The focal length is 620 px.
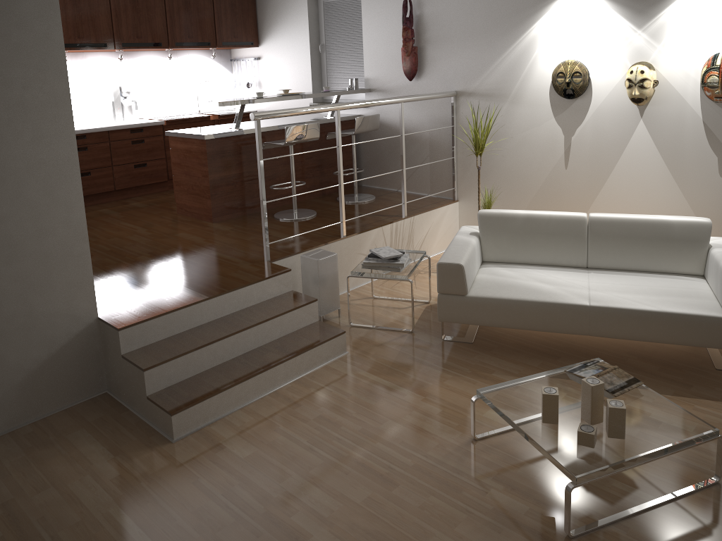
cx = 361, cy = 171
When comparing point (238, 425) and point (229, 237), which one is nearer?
point (238, 425)

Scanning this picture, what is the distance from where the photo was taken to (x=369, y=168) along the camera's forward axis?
6.71 metres

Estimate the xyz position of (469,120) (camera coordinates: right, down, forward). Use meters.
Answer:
(1.01, -0.48, 5.72)

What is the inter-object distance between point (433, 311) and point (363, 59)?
3202 mm

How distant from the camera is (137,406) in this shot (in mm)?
3300

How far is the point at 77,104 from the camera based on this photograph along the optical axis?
679cm

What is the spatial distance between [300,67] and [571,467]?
564cm

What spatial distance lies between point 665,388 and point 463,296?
3.88 feet

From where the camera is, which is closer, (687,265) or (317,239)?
(687,265)

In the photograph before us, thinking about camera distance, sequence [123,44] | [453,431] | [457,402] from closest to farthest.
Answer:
[453,431] < [457,402] < [123,44]

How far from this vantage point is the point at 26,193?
10.3 feet

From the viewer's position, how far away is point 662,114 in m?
4.54

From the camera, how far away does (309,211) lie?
566 cm

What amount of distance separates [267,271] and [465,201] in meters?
2.43

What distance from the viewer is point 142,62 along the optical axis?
7.28m

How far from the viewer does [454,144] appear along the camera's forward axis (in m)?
5.84

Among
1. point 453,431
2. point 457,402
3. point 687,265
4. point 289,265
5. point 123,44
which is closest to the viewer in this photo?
point 453,431

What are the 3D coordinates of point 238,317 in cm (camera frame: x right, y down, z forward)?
(-75, 89, 377)

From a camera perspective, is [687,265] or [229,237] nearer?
[687,265]

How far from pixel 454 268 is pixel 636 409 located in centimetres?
130

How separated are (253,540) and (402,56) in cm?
454

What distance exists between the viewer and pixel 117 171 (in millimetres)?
6540

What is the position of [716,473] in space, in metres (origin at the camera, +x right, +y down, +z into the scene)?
(1.50, 1.27, 2.61)
